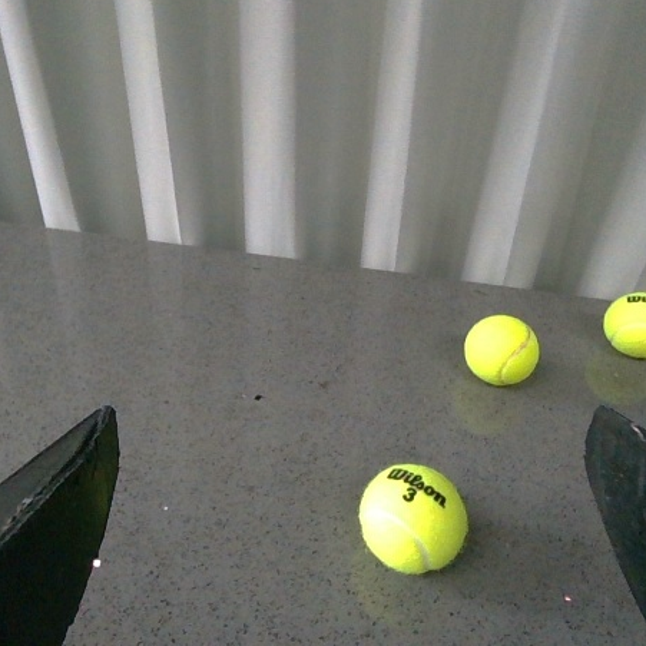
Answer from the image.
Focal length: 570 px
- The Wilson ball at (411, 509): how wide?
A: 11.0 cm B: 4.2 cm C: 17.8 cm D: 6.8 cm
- D
